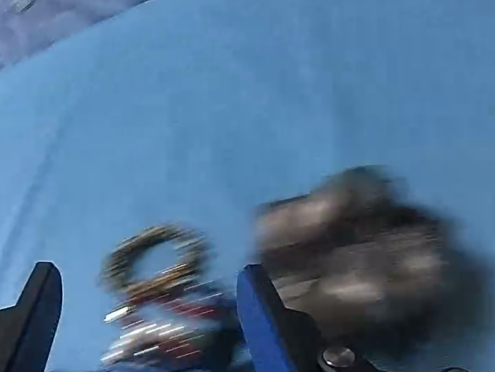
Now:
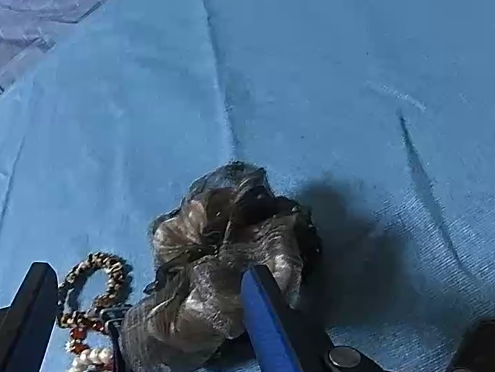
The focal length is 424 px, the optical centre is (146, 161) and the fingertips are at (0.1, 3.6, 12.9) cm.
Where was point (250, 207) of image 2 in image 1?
[387, 209]
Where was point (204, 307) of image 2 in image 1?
[365, 293]
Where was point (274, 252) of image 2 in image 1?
[415, 253]
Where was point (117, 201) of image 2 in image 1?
[194, 177]
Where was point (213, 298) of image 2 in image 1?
[365, 283]
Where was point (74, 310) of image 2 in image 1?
[129, 278]
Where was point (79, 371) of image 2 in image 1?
[129, 344]
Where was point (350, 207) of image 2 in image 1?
[452, 237]
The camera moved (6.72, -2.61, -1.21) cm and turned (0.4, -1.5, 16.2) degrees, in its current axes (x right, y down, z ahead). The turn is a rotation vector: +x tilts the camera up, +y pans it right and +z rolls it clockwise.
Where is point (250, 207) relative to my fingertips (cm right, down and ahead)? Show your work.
Match in image 1: (387, 209)
Lens distortion: too large to triangulate
Depth by eye ~ 17.1 cm
Right of the camera = (x - centre x) * depth / focal length = (250 - 146) * 17.1 / 424 = 4.2 cm
Down from the camera = (y - centre y) * depth / focal length = (207 - 161) * 17.1 / 424 = 1.9 cm
From the fingertips = (right, down, depth) - fingertips = (4.2, 1.9, 17.1) - (0.1, 3.6, 12.9) = (4.1, -1.7, 4.2) cm
Between the fingers? no
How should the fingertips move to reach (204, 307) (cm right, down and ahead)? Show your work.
Match in image 1: (365, 293)
Lens distortion: too large to triangulate
Depth by eye ~ 14.6 cm
Right of the camera ~ 2.1 cm
Down from the camera ~ 5.3 cm
From the fingertips = (right, down, depth) - fingertips = (2.1, 5.3, 14.6) - (0.1, 3.6, 12.9) = (2.0, 1.7, 1.7) cm
Between the fingers? no
